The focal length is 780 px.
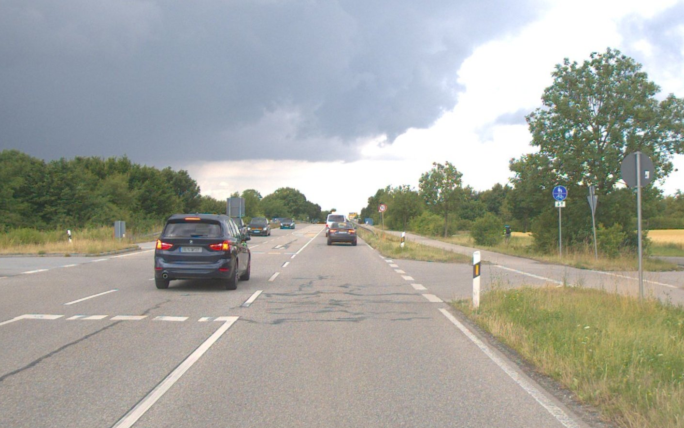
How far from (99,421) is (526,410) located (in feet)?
11.4

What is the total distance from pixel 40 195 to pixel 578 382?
57092mm

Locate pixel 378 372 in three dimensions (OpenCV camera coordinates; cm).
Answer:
(38, 157, 811)

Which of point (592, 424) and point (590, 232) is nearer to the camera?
point (592, 424)

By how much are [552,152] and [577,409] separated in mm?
29075

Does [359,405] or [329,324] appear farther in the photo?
[329,324]

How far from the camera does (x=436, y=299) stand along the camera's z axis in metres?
15.8

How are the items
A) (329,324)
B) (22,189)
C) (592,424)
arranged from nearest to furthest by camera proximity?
(592,424) → (329,324) → (22,189)

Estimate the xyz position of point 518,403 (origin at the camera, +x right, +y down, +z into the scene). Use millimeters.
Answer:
(1537, 1567, 6733)

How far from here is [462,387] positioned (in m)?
7.52

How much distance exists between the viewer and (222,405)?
6.58 metres

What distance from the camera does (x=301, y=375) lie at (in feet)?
26.0

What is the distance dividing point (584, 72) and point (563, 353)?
27.7 metres

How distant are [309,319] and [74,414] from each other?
21.1 feet

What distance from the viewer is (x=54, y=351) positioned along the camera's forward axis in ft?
30.0

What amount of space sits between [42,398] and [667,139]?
3155 cm

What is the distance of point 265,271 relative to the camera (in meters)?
24.1

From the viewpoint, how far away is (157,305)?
14221mm

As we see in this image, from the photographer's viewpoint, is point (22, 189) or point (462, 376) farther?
point (22, 189)

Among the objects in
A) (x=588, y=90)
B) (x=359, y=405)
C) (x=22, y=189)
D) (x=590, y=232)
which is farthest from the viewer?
(x=22, y=189)

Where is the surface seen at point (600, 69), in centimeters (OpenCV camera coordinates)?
(1135, -603, 3409)

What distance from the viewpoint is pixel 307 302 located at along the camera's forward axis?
584 inches

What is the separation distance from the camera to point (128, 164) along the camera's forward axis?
74110 mm
